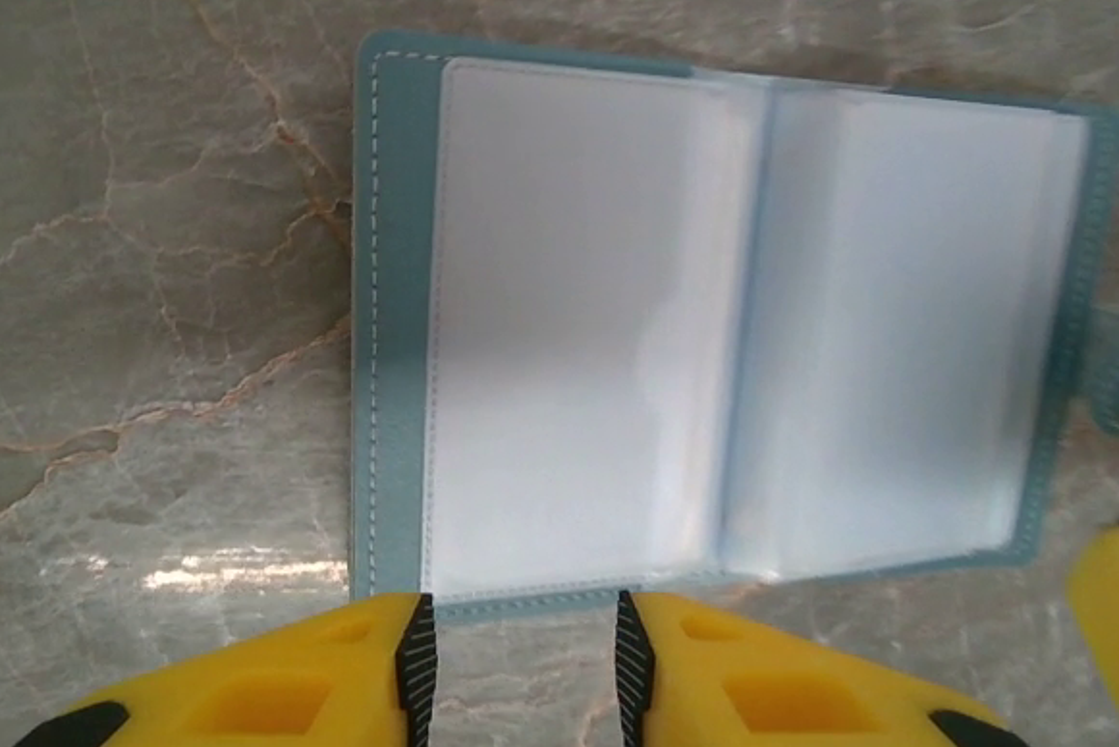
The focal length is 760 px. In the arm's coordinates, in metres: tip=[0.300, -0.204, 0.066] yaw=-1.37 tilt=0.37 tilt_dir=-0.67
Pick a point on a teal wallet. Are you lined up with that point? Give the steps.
Teal wallet: pixel (699, 325)
Spot straight below the gripper: (455, 490)
Gap right in the picture ~ 0.046 m
Gap up in the picture ~ 0.027 m
Picture right, in the arm's axes = (cos(yaw), sin(yaw)) = (cos(-1.37), sin(-1.37)) = (0.199, -0.980)
Picture up, in the arm's axes = (-sin(yaw), cos(yaw)) = (0.980, 0.199)
Move = gap right * picture right + gap up * picture up = 0.046 * (0.199, -0.980) + 0.027 * (0.980, 0.199) = (0.036, -0.040) m
Goal = tip + move = (0.300, -0.204) + (0.036, -0.040) = (0.336, -0.244) m
Length of the move = sqrt(0.036**2 + (-0.040)**2) = 0.054 m
Lined up (within 0.02 m)? 0.054 >= 0.02, so no
